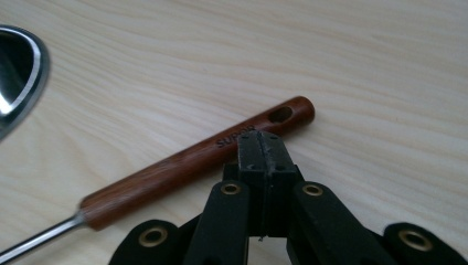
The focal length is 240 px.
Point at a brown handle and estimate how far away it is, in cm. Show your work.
Position in the image: (169, 173)
Edge pixels: (84, 217), (311, 104)
Size in pixels = sqrt((311 - 84)**2 + (217 - 104)**2) = 254 px
True size ~ 13.0 cm
Depth = focal length * true size / size in pixels = 240 * 13.0 / 254 = 12.3 cm
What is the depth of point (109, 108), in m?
0.159
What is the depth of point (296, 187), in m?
0.071
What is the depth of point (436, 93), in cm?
15.2
